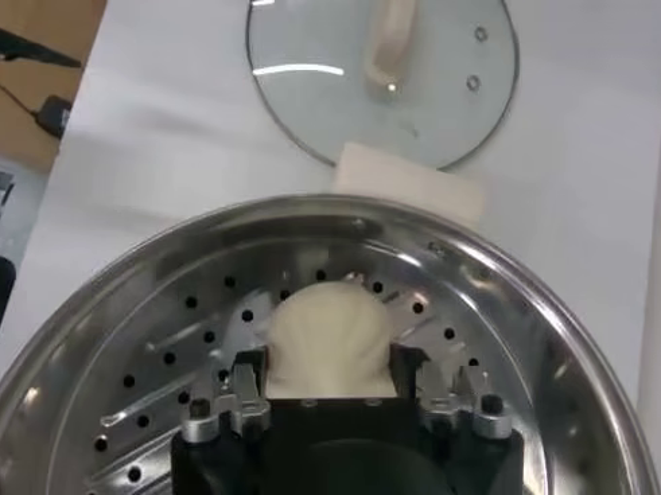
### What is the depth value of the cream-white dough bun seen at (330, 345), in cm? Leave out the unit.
22.6

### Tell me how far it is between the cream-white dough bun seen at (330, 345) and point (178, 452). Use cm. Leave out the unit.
10.2

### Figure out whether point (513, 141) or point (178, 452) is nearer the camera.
point (178, 452)

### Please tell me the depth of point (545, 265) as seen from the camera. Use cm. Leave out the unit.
45.1

